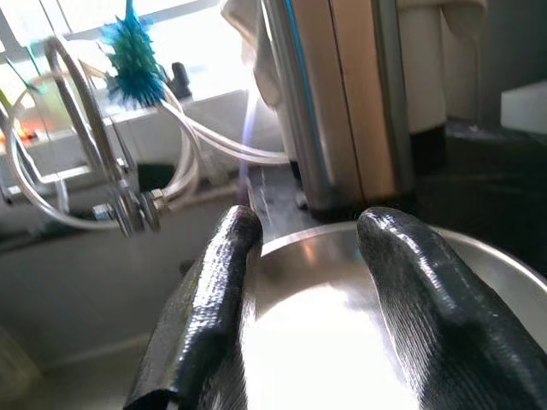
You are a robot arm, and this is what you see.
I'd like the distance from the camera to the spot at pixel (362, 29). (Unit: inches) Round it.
11 inches
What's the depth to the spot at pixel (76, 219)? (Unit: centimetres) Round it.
48 centimetres
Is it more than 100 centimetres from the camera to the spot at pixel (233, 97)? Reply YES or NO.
NO
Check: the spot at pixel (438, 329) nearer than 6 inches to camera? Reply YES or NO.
YES
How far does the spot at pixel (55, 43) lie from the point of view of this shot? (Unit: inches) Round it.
14 inches
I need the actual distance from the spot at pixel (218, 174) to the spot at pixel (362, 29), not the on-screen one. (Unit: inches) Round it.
12 inches
